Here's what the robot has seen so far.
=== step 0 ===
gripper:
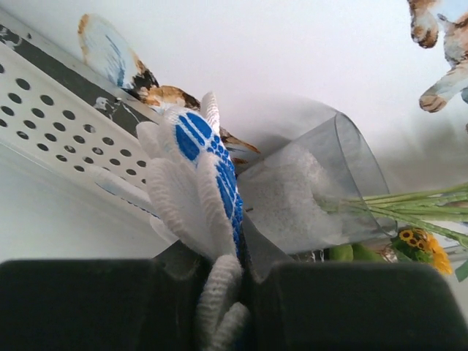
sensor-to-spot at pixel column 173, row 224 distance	8.4 centimetres
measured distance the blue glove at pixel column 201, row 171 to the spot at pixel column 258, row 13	24.4 centimetres
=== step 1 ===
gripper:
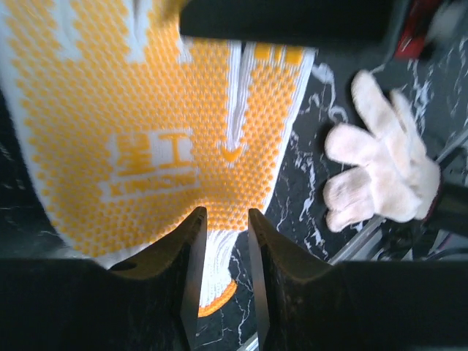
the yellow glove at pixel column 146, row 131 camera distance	14.0 centimetres
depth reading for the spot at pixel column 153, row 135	14.2 centimetres
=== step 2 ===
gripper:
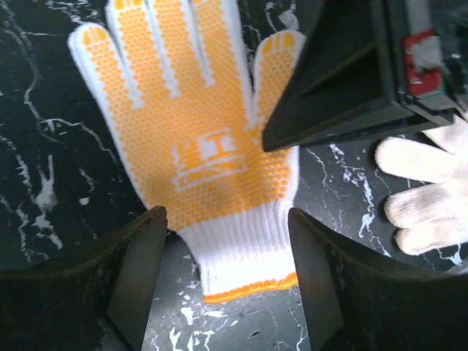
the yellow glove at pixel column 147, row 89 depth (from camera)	19.4 centimetres
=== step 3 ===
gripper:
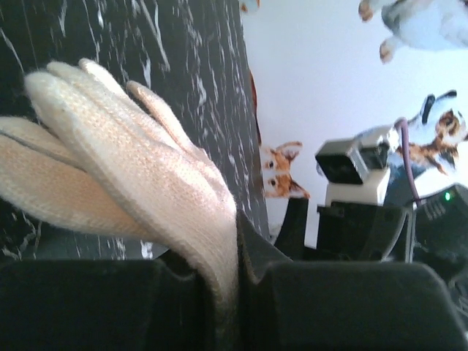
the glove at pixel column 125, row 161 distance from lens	9.2 centimetres
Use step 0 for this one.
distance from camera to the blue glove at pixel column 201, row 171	9.4 centimetres
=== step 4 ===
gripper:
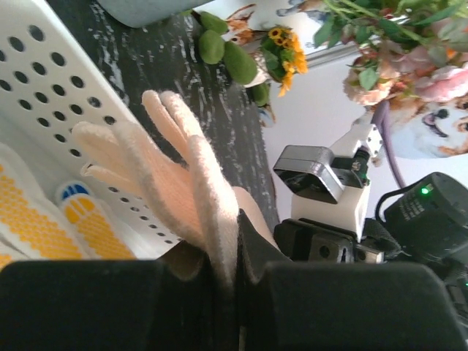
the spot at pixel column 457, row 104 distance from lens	71.2 centimetres
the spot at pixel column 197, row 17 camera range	55.6 centimetres
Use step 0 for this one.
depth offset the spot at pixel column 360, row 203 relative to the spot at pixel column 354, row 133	-11.6 centimetres
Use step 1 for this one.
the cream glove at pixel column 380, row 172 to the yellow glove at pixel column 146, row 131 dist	23.3 centimetres
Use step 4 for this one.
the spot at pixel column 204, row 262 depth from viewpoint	8.0 centimetres
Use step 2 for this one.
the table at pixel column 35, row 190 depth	19.5 centimetres
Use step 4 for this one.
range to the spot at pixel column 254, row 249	9.0 centimetres
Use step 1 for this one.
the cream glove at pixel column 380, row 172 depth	27.7 centimetres
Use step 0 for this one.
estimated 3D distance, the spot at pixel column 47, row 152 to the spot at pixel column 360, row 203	28.9 centimetres
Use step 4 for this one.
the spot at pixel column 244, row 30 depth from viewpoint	65.5 centimetres
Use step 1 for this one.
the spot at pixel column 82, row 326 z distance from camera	3.3 centimetres
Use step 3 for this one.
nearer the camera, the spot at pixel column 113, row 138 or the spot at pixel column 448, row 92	the spot at pixel column 113, row 138
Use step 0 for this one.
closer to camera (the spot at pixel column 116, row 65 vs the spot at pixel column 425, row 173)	the spot at pixel column 116, row 65
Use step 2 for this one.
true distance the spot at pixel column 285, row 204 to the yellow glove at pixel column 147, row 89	12.0 centimetres
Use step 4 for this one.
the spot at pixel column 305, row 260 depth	20.5 centimetres
